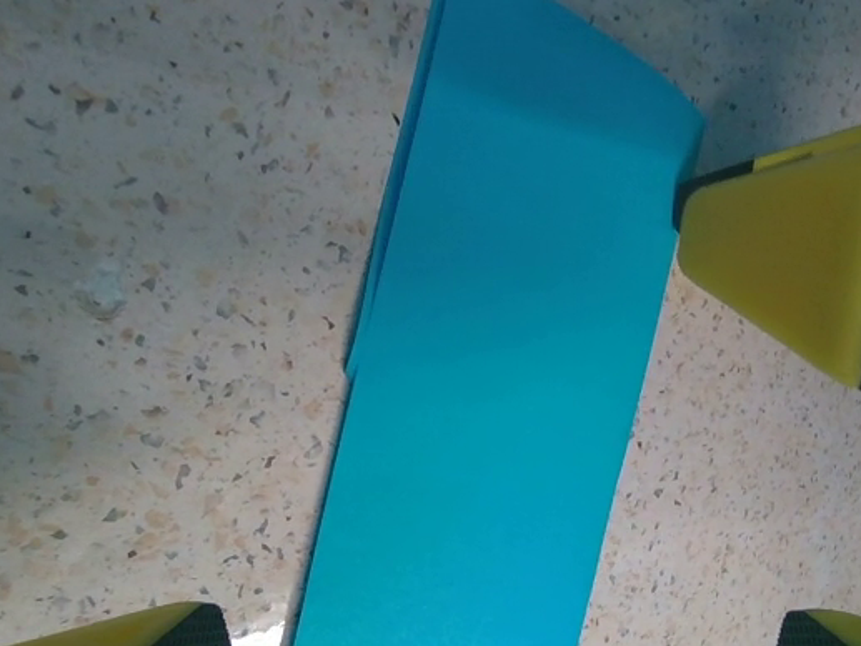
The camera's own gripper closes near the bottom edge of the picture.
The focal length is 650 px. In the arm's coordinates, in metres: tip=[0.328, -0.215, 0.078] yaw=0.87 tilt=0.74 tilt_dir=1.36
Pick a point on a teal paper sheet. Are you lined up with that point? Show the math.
Teal paper sheet: at (517, 283)
Going straight down, the gripper lands at: (315, 515)
Error right in the picture ≈ 0.057 m
Error up in the picture ≈ 0.052 m
Picture right, in the arm's axes = (cos(yaw), sin(yaw)) = (cos(0.87), sin(0.87)) = (0.645, 0.764)
Picture up, in the arm's axes = (-sin(yaw), cos(yaw)) = (-0.764, 0.645)
Move = error right * picture right + error up * picture up = 0.057 * (0.645, 0.764) + 0.052 * (-0.764, 0.645) = (-0.003, 0.077) m
New position = tip + move = (0.328, -0.215) + (-0.003, 0.077) = (0.325, -0.138) m
Distance to move = sqrt((-0.003)^2 + 0.077^2) = 0.077 m
Lined up (within 0.02 m)? 0.077 >= 0.02, so no
